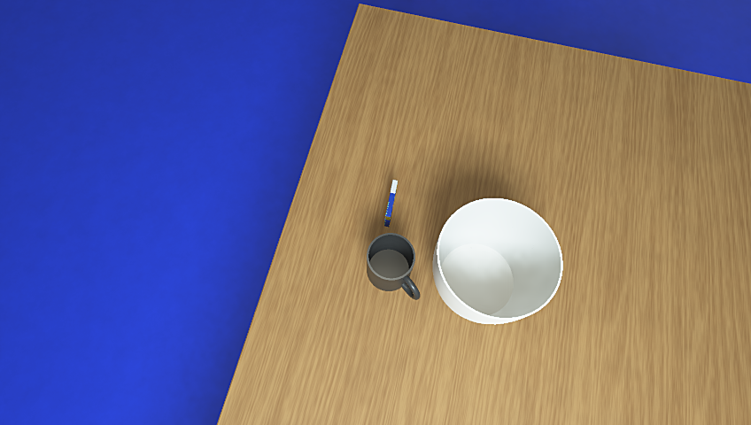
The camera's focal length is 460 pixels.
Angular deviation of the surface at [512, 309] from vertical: 16 degrees
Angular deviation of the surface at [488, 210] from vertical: 3 degrees
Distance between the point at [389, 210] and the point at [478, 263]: 182 millimetres
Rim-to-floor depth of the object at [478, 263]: 147 millimetres
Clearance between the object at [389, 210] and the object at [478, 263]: 94 millimetres
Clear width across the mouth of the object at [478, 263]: 172 millimetres
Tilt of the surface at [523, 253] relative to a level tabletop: 77 degrees
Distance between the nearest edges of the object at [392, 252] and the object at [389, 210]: 39 millimetres
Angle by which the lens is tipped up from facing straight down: 21 degrees
